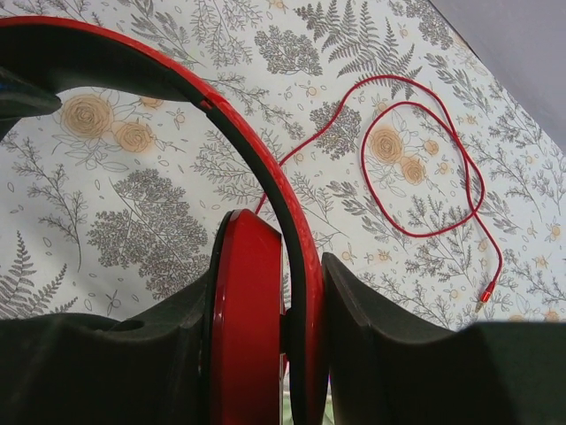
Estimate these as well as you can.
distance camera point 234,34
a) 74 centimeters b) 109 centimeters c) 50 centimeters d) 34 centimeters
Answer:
d) 34 centimeters
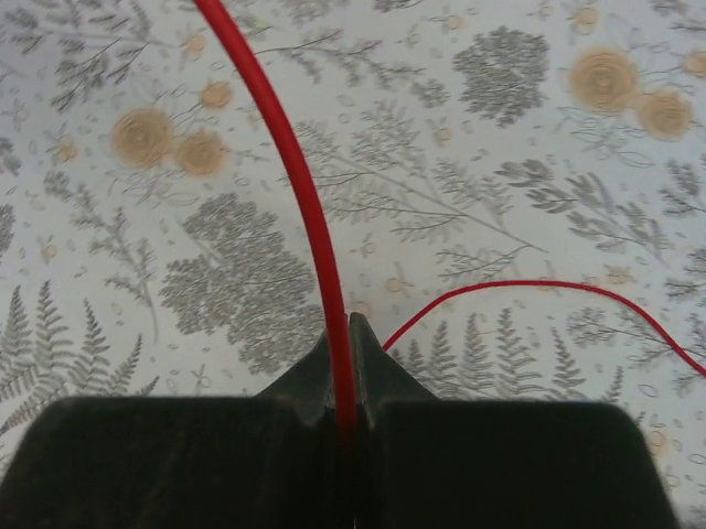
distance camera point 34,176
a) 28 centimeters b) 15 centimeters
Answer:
a) 28 centimeters
